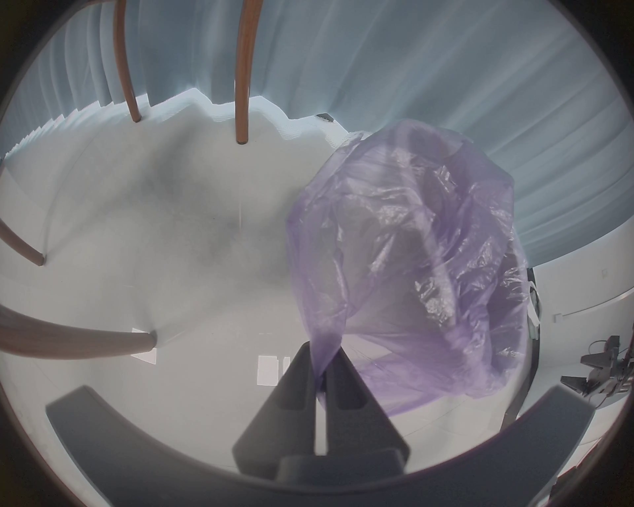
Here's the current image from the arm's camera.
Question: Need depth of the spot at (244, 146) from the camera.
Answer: approx. 0.338 metres

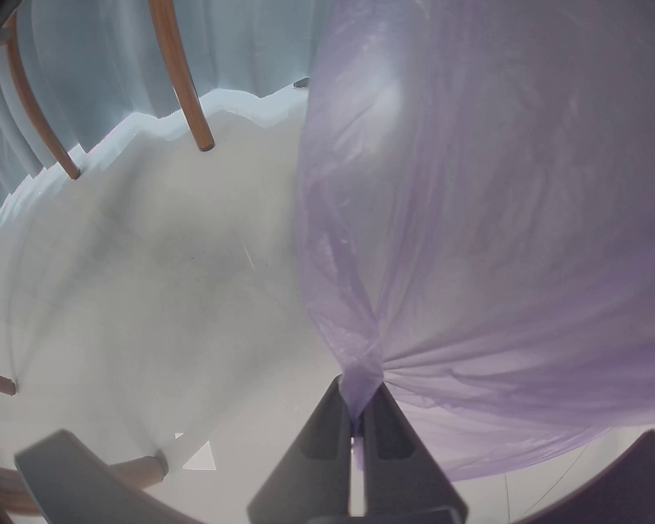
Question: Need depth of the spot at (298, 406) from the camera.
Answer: approx. 0.168 metres

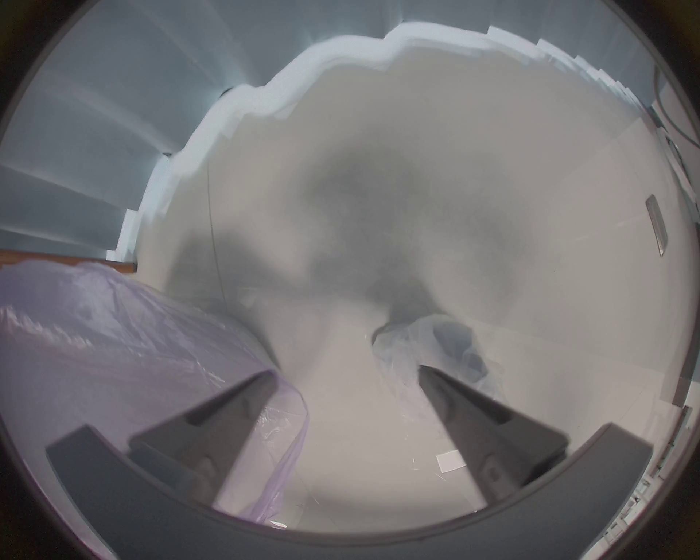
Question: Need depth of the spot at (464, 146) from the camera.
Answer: approx. 0.162 metres

